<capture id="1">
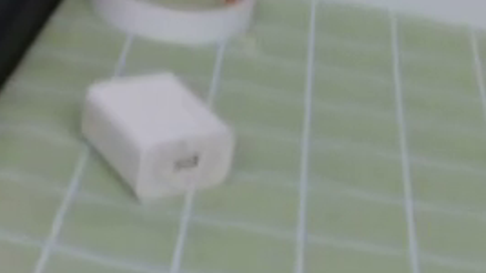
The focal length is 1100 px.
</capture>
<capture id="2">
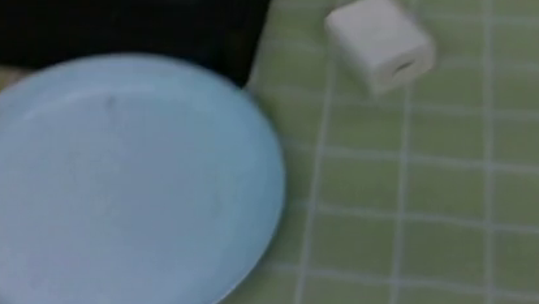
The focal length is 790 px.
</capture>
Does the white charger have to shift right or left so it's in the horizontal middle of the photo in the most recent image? left
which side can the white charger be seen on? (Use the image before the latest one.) left
